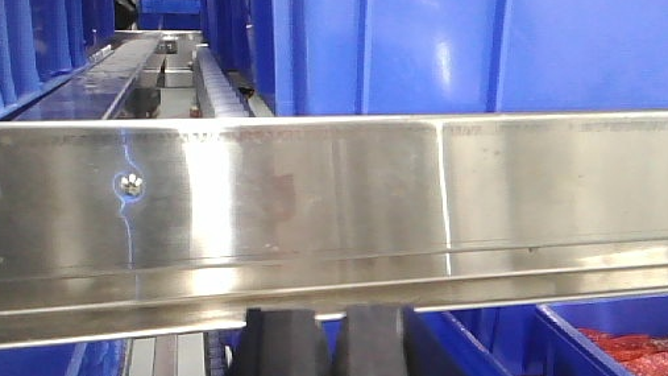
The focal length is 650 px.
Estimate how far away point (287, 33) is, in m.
0.313
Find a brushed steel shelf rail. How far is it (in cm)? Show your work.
Position in the image: (139, 227)
Edges: (322, 119), (327, 312)
Size in pixels = sqrt((327 - 322)^2 + (312 - 119)^2) = 193 px
Real size ≈ 8.7 cm
Depth = focal length * real size / size in pixels = 650 * 8.7 / 193 = 29.3 cm
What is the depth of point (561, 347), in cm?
87.9
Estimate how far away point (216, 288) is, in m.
0.286
